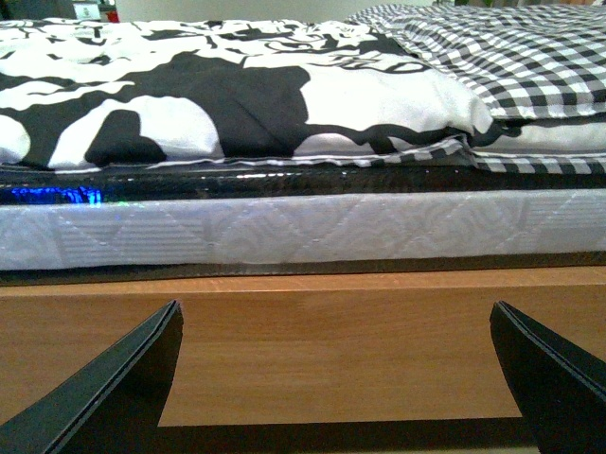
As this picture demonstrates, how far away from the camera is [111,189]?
0.252 m

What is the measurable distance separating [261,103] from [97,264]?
0.170 m

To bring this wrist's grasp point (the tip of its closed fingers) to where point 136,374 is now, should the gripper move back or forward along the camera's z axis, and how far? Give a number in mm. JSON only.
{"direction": "back", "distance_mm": 24}

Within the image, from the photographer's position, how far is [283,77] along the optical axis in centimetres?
29.2

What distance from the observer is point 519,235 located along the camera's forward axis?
0.289 m

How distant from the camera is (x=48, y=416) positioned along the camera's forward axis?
0.062 m

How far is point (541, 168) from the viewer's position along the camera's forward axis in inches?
10.60

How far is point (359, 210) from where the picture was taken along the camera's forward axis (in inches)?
10.67

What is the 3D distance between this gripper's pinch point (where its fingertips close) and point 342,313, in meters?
0.193

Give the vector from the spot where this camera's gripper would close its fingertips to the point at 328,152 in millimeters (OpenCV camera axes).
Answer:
(10, -78, 166)

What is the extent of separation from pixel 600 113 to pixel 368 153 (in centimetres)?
18.0

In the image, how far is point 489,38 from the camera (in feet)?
1.454

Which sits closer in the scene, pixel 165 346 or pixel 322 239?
pixel 165 346

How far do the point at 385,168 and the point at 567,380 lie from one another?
206 mm

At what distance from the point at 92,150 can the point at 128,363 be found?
0.220 metres

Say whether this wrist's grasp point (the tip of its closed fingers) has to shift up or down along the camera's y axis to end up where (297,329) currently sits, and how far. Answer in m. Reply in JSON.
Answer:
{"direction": "down", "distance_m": 0.054}

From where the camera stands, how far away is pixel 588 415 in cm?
7.0

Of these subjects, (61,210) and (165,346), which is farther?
(61,210)

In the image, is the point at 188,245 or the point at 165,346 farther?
the point at 188,245

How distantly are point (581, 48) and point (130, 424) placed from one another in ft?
1.428

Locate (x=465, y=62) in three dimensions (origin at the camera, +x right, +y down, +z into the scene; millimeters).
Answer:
(176, -183, 406)

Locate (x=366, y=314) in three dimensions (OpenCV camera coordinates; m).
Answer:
(0.049, 0.064, 0.289)

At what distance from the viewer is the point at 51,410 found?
0.063 m

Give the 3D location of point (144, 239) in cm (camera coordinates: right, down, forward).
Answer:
(-11.4, 0.6, 27.1)

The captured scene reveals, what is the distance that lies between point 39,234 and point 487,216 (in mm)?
323
